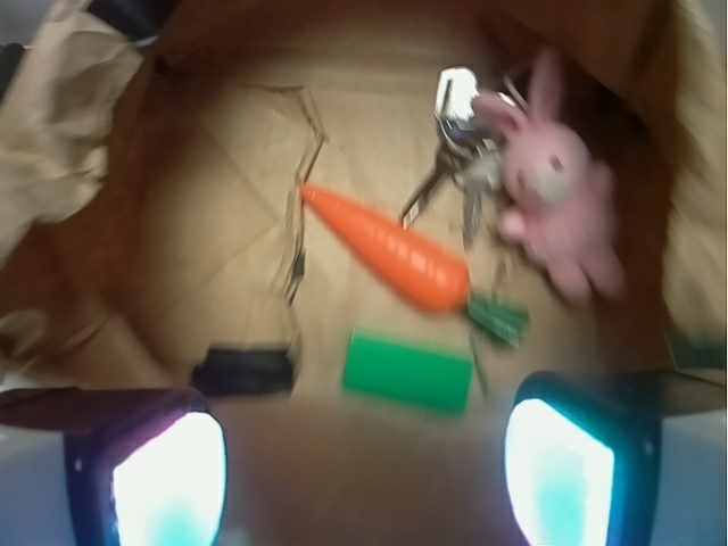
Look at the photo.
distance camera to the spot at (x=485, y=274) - 8 in
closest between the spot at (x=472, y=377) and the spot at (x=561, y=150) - the spot at (x=561, y=150)
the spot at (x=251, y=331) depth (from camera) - 8 in
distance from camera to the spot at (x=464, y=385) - 7 in
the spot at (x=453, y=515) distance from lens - 7 in
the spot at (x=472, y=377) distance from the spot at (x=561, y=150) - 5 in
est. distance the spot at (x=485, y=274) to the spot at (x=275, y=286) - 4 in
